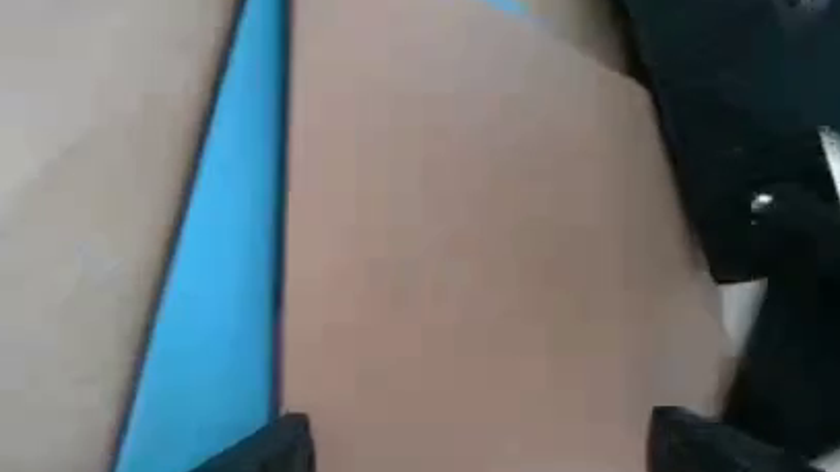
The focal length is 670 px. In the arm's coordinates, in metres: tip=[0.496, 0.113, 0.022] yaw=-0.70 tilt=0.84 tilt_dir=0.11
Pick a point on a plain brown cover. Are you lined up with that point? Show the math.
Plain brown cover: at (500, 308)
Going straight down, the gripper lands at: (372, 452)
Offset right in the picture ~ 0.036 m
Offset up in the picture ~ 0.035 m
Picture right, in the arm's axes = (cos(yaw), sin(yaw)) = (cos(-0.70), sin(-0.70)) = (0.765, -0.644)
Picture up, in the arm's axes = (-sin(yaw), cos(yaw)) = (0.644, 0.765)
Move = offset right * picture right + offset up * picture up = 0.036 * (0.765, -0.644) + 0.035 * (0.644, 0.765) = (0.050, 0.004) m
Target = tip + move = (0.496, 0.113) + (0.050, 0.004) = (0.546, 0.117) m
Distance to move = sqrt(0.050**2 + 0.004**2) = 0.050 m
Lined up (within 0.02 m)? 0.050 >= 0.02, so no
